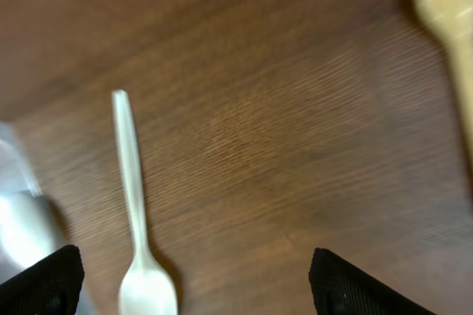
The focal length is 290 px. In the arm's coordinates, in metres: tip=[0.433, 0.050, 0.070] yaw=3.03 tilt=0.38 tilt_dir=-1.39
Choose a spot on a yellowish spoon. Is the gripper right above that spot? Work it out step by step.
Yellowish spoon: at (448, 15)
Where the gripper would land: (211, 204)
Gap right in the image: about 0.120 m
Gap up in the image: about 0.103 m
Image right, in the arm's axes = (cos(yaw), sin(yaw)) = (cos(3.03), sin(3.03)) = (-0.994, 0.111)
Image up, in the arm's axes = (-sin(yaw), cos(yaw)) = (-0.111, -0.994)
Move = gap right * image right + gap up * image up = 0.120 * (-0.994, 0.111) + 0.103 * (-0.111, -0.994) = (-0.131, -0.089) m
New position = tip + move = (0.433, 0.050) + (-0.131, -0.089) = (0.302, -0.039) m
Length of the move = sqrt((-0.131)^2 + (-0.089)^2) = 0.158 m
Lined up (within 0.02 m)? 0.158 >= 0.02, so no
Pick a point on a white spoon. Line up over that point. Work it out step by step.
White spoon: at (146, 294)
Where the gripper would land: (211, 204)
Gap right in the image: about -0.041 m
Gap up in the image: about -0.060 m
Image right, in the arm's axes = (cos(yaw), sin(yaw)) = (cos(3.03), sin(3.03)) = (-0.994, 0.111)
Image up, in the arm's axes = (-sin(yaw), cos(yaw)) = (-0.111, -0.994)
Move = gap right * image right + gap up * image up = -0.041 * (-0.994, 0.111) + (-0.060) * (-0.111, -0.994) = (0.047, 0.055) m
New position = tip + move = (0.433, 0.050) + (0.047, 0.055) = (0.480, 0.105) m
Length of the move = sqrt(0.047^2 + 0.055^2) = 0.072 m
Lined up to begin with (within 0.02 m)? 0.072 >= 0.02, so no
